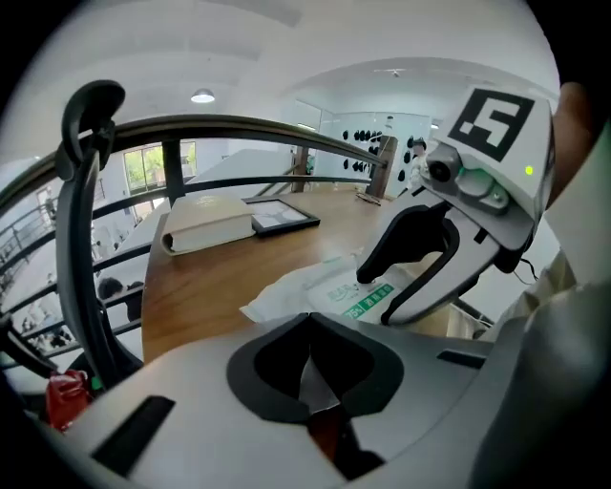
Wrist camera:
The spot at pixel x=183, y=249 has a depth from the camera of 7.7 in.
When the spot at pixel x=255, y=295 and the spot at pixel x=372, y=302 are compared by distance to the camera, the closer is the spot at pixel x=372, y=302.
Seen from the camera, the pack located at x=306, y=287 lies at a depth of 5.3 in.
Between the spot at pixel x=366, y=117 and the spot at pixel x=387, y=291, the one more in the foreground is the spot at pixel x=387, y=291.
